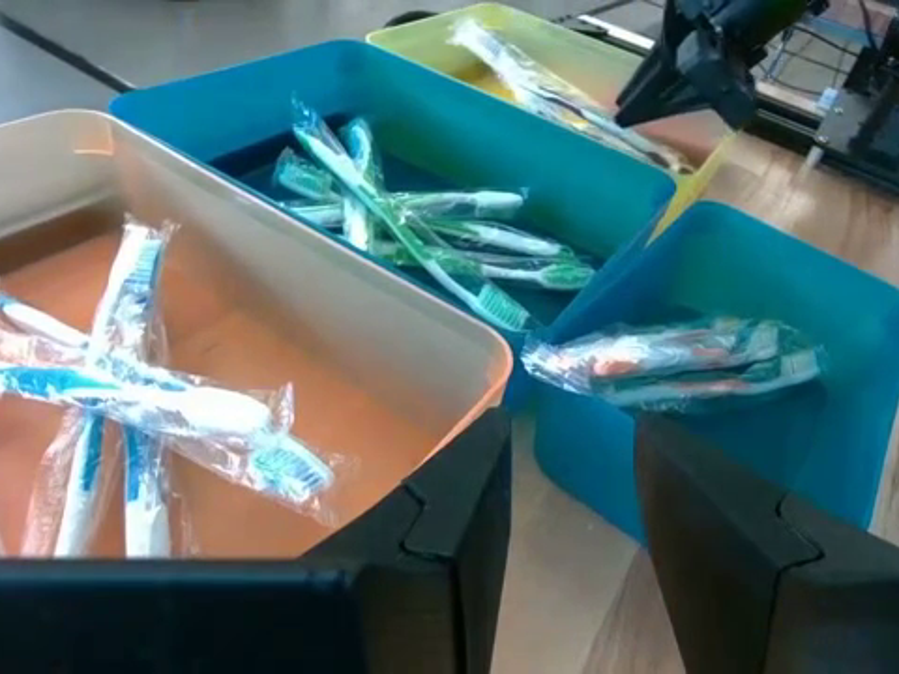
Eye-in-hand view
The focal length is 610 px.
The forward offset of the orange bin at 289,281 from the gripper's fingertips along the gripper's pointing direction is 0.168 meters.
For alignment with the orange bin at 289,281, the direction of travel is left.
